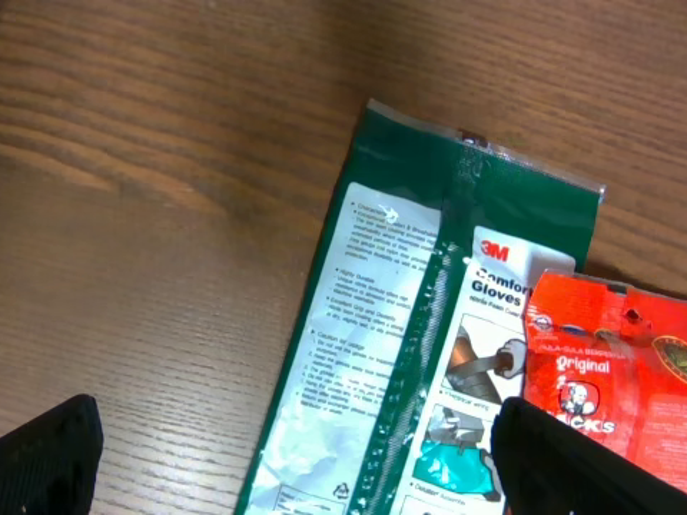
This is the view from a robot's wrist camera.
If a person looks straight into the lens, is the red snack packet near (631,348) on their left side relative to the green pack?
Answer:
yes
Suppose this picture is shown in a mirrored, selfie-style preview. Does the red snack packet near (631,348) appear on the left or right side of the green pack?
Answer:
left
